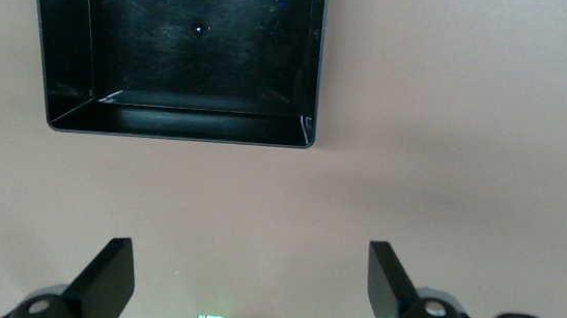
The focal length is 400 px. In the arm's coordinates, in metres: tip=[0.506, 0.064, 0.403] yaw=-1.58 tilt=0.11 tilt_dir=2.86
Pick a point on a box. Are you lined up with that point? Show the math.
Box: pixel (197, 31)
Going straight down, the gripper lands at: (279, 83)
Error right in the image: about -0.109 m
Error up in the image: about 0.072 m
Image right, in the arm's axes = (cos(yaw), sin(yaw)) = (cos(-1.58), sin(-1.58)) = (-0.009, -1.000)
Image up, in the arm's axes = (-sin(yaw), cos(yaw)) = (1.000, -0.009)
Move = error right * image right + error up * image up = -0.109 * (-0.009, -1.000) + 0.072 * (1.000, -0.009) = (0.073, 0.108) m
Target = tip + move = (0.506, 0.064) + (0.073, 0.108) = (0.579, 0.172) m
Length of the move = sqrt(0.073^2 + 0.108^2) = 0.130 m
Lined up (within 0.02 m)? 0.130 >= 0.02, so no
